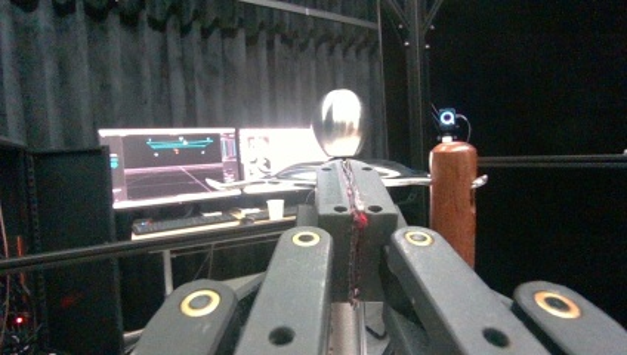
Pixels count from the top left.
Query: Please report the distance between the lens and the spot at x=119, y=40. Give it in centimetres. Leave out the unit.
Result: 173.0
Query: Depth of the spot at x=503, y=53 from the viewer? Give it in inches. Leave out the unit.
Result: 47.3
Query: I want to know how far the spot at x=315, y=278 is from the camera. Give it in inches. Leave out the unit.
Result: 2.4
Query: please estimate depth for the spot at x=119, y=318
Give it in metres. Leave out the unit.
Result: 1.385
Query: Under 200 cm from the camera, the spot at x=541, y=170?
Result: Yes
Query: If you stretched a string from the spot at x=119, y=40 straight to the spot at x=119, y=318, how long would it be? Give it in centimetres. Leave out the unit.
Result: 141.8
